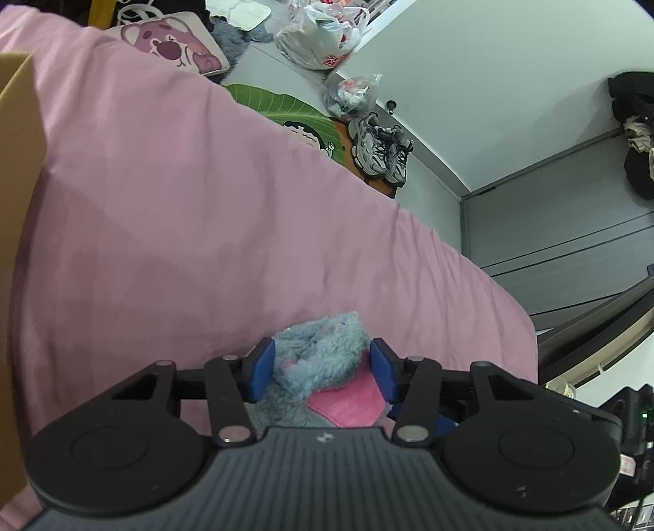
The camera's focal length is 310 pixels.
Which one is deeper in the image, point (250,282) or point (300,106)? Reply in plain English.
Of point (300,106) and point (250,282), the one sitting further away is point (300,106).

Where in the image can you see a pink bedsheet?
(184,213)

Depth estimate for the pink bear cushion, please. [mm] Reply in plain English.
The distance between the camera and the pink bear cushion comes out to 566 mm.

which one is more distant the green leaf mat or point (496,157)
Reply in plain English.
Between point (496,157) and the green leaf mat, the one that lies farther from the camera is point (496,157).

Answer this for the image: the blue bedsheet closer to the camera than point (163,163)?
I don't see a blue bedsheet.

